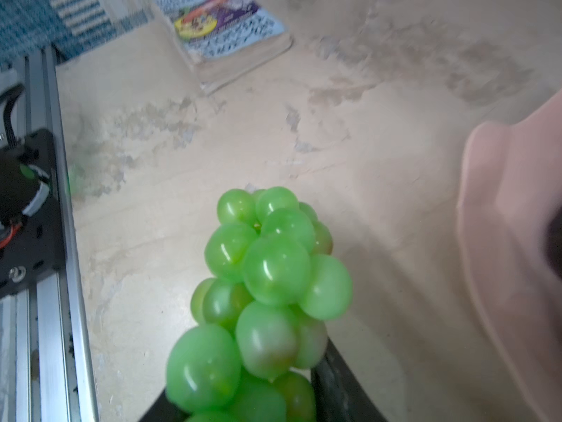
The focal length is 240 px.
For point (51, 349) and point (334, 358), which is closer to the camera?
point (334, 358)

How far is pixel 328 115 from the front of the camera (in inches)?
10.17

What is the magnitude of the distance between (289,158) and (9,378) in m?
0.297

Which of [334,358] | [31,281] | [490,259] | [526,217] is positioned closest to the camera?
[334,358]

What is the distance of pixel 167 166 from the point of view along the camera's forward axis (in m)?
0.252

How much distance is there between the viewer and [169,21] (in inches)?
12.09

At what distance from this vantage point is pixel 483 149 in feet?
0.512

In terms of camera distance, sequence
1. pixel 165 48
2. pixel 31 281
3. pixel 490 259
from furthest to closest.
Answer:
pixel 165 48 → pixel 31 281 → pixel 490 259

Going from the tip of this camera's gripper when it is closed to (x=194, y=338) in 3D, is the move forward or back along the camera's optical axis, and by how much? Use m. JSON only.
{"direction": "back", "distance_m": 0.031}

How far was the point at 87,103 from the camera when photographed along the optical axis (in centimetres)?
31.0

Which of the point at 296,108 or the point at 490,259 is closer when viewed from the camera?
the point at 490,259

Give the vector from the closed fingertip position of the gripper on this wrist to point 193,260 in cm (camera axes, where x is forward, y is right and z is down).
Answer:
(11.2, -7.0, -0.9)

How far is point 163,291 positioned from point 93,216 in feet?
0.386

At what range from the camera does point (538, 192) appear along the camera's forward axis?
181 millimetres

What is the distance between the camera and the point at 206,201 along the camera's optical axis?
0.229 m

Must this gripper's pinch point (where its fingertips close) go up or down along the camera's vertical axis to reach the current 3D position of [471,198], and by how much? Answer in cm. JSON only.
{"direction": "up", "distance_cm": 5.7}

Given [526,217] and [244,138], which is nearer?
[526,217]

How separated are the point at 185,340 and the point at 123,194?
0.770 ft

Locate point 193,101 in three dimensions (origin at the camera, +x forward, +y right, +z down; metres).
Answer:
(0.289, -0.111, -0.129)

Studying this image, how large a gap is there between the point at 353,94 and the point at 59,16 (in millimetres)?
500

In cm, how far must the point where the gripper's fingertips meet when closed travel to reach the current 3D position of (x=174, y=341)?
12.4

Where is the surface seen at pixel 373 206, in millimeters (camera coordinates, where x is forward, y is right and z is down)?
(212, 79, -4)

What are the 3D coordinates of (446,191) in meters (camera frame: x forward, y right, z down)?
(0.212, 0.139, -0.016)

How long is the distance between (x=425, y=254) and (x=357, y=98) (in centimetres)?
16.5

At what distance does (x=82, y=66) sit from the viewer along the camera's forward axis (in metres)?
0.348

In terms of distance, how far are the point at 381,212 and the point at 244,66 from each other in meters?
0.230

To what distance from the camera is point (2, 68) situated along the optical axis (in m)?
0.366
